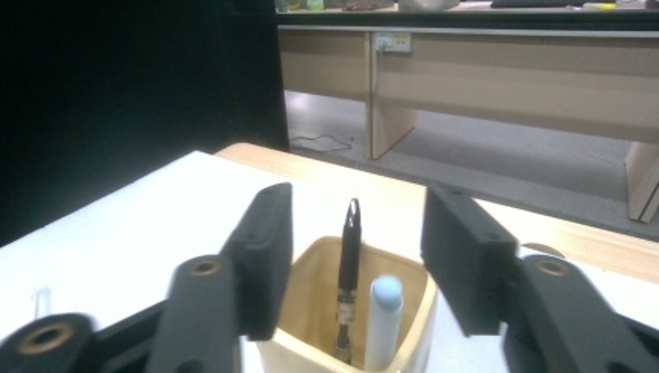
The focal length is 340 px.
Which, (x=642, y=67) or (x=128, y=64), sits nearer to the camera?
(x=128, y=64)

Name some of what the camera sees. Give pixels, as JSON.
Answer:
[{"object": "thin black pen", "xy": [348, 280]}]

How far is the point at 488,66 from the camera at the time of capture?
4.636 feet

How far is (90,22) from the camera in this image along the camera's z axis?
85.2 centimetres

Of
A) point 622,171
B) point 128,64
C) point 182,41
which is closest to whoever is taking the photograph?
point 128,64

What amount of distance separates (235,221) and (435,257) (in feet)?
1.191

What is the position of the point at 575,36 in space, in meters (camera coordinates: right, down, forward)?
(0.905, -0.550, 1.229)

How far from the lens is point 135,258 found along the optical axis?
0.375 metres

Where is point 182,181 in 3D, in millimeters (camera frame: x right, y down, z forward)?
(-223, -8, 514)

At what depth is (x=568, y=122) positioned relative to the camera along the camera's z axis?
4.508ft

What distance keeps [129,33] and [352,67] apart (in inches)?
40.34

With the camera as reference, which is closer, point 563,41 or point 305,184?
point 305,184

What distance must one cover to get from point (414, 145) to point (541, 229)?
1.766 meters

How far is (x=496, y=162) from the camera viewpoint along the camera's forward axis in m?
1.896

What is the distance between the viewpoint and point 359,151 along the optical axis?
2062 millimetres

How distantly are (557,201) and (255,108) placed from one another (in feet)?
4.683

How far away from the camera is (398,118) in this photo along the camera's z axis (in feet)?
6.667

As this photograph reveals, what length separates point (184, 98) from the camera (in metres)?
1.131
